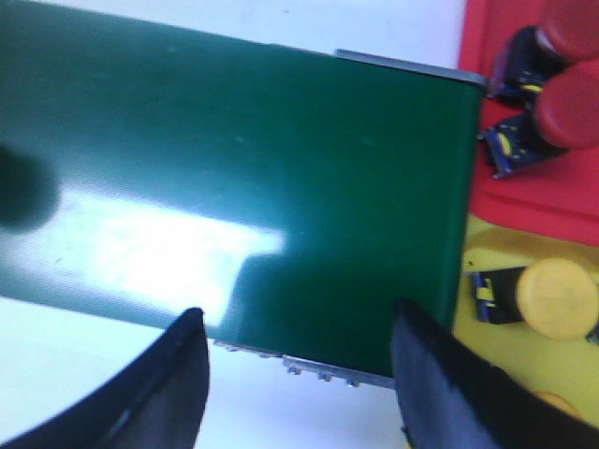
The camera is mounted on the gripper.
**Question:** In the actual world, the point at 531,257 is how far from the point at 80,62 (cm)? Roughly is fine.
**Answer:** Roughly 28cm.

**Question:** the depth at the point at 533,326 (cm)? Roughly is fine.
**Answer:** Roughly 22cm.

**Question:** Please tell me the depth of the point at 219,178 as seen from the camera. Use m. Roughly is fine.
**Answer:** Roughly 0.22m.

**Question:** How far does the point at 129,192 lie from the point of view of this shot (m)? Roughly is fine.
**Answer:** Roughly 0.22m.

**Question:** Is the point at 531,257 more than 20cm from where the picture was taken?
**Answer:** Yes.

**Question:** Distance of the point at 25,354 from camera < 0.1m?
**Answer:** No.

